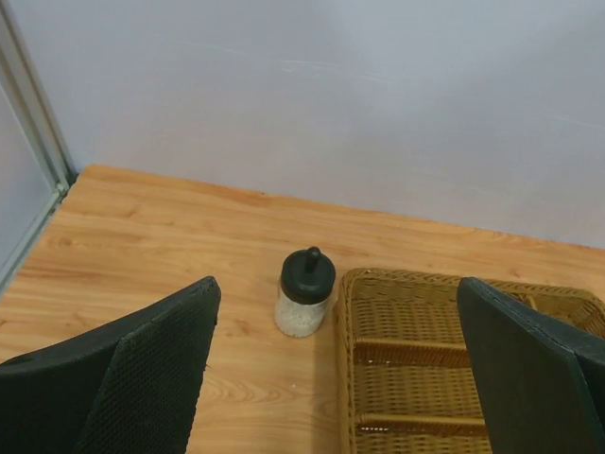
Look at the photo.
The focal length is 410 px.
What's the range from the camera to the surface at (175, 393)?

111 mm

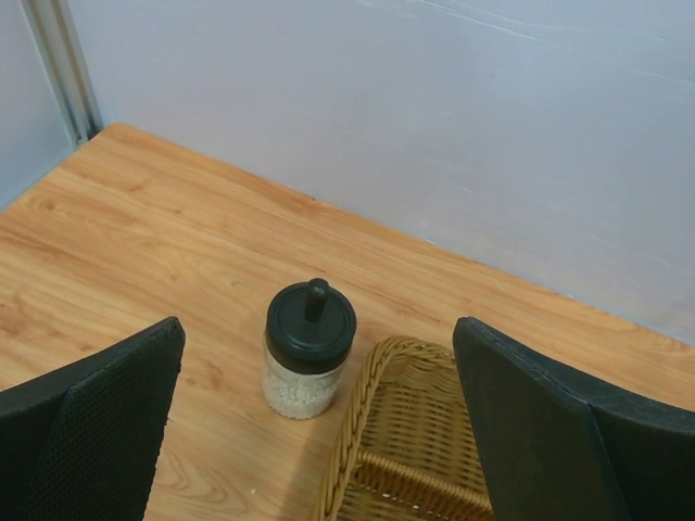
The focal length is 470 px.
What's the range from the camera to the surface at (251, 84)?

465 mm

